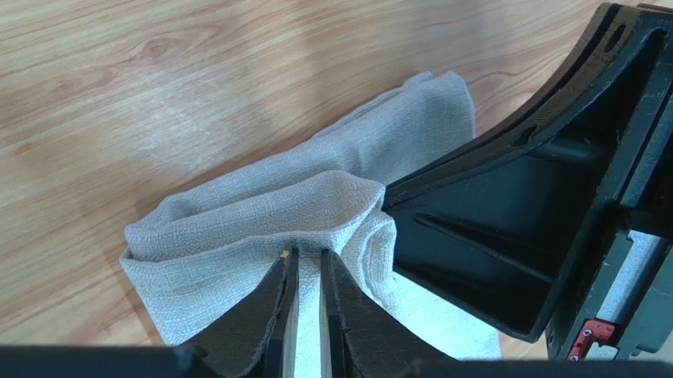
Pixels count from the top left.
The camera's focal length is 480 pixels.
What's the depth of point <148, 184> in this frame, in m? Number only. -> 0.15
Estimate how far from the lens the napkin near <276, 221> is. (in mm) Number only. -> 159
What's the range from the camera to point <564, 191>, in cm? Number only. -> 15
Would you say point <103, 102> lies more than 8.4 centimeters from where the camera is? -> Yes.
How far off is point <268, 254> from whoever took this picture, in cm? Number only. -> 15
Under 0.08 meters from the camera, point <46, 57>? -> No.
